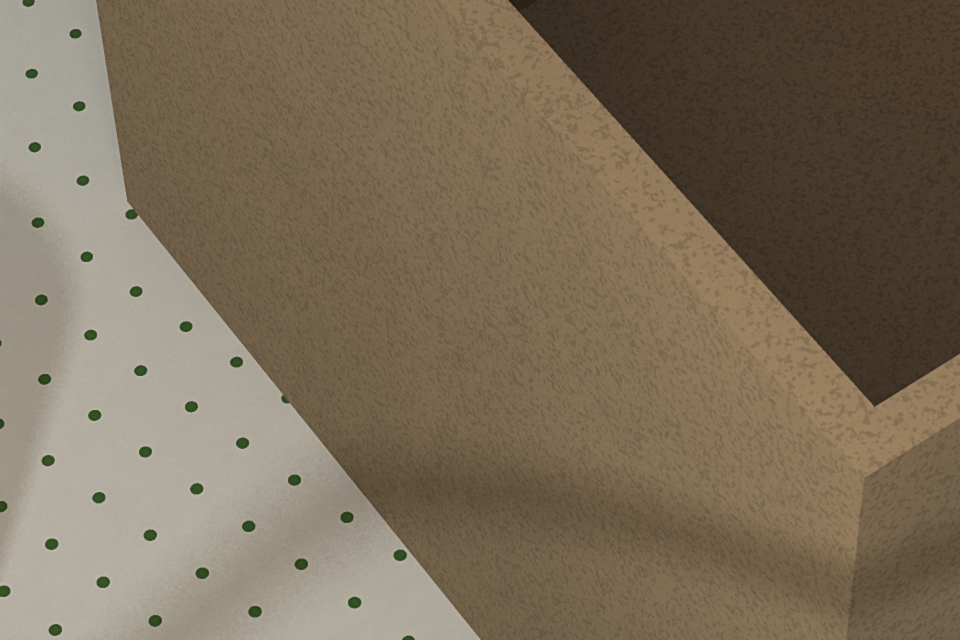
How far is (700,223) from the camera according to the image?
69.6cm

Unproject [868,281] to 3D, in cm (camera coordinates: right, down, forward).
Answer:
(8.9, -0.9, 95.1)

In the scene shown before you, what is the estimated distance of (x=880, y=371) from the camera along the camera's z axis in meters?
0.94

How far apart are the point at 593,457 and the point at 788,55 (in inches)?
9.22

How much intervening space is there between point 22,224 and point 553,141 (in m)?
0.28

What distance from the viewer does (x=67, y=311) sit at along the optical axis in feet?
3.13

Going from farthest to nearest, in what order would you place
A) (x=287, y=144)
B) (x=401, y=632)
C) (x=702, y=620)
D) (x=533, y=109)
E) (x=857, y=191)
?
(x=857, y=191) → (x=401, y=632) → (x=287, y=144) → (x=702, y=620) → (x=533, y=109)

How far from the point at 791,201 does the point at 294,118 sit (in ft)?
0.57

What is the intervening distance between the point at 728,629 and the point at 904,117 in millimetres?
246

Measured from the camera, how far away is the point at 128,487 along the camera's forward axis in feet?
3.04

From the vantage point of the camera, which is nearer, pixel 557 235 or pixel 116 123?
pixel 557 235

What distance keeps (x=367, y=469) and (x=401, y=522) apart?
0.55 inches

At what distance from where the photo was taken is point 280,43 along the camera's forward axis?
812 millimetres

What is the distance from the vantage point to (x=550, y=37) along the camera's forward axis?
0.99 metres

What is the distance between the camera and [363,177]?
81.0cm

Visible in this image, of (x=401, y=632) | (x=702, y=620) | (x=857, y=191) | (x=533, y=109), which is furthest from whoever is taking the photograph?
(x=857, y=191)

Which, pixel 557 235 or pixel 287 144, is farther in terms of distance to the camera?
pixel 287 144

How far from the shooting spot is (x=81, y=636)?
906 millimetres

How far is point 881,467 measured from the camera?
669 millimetres

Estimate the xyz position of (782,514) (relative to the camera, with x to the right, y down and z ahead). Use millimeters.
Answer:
(52, 33, 708)

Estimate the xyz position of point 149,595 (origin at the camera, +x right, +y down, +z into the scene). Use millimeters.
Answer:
(-73, 61, 912)

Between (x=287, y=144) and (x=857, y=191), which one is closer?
(x=287, y=144)

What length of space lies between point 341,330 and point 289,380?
57 mm
